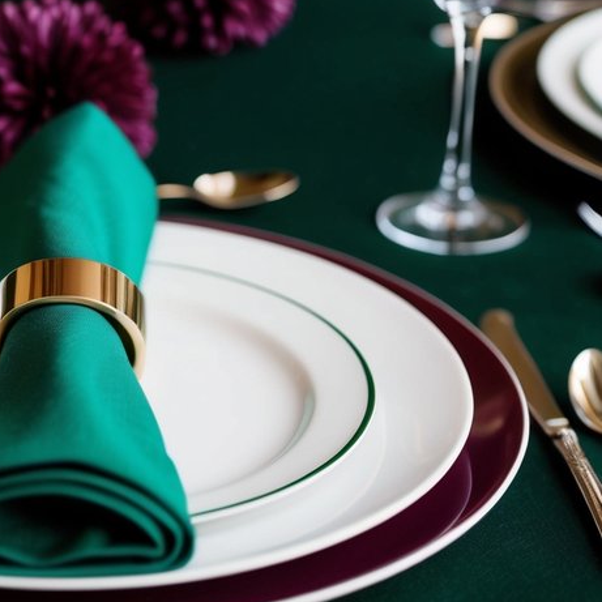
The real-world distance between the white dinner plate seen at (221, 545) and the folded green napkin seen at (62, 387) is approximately 0.076 metres.
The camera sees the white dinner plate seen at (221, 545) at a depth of 0.901 metres.
